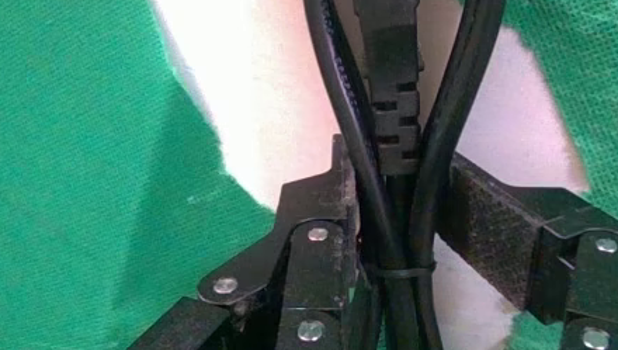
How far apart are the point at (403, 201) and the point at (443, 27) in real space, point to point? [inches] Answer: ~1.6 inches
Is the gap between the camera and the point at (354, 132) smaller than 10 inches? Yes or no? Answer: yes
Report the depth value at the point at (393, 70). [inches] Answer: ~5.1 inches
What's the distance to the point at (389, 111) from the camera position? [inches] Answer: ~5.2 inches
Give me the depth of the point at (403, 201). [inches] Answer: ~5.5 inches
